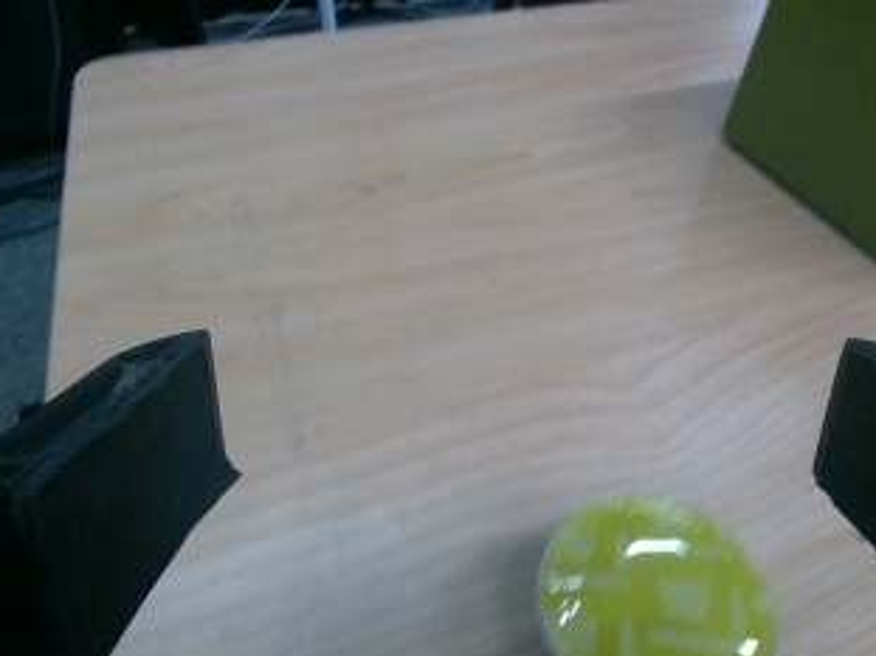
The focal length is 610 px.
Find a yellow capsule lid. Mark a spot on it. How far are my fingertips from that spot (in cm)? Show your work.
Where the fingertips would meet: pixel (514, 378), depth ≈ 11.4 cm
Yellow capsule lid: pixel (649, 584), depth ≈ 14.3 cm
Ahead = object depth - fingertip depth = 14.3 - 11.4 = 2.9 cm
Right of the fingertips ≈ 3.4 cm
Down from the fingertips ≈ 5.0 cm
Total distance = √(ahead² + right² + down²) = √(2.9² + 3.4² + 5.0²) = 6.7 cm
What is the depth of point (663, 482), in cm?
20.2
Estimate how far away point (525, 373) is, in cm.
23.2
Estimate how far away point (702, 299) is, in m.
0.262
